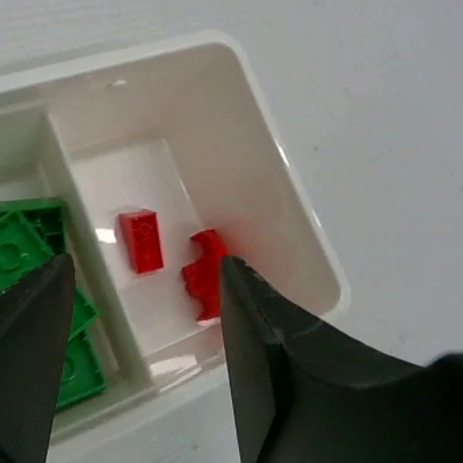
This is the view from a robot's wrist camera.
In a selfie-style mirrored version of this photo, is the red lego near column 139, row 227 on the left side?
A: yes
B: no
-> B
Sorting the image centre and the red lego near column 139, row 227 by x descending, which comes first, the object or the centre?
A: the object
B: the centre
-> B
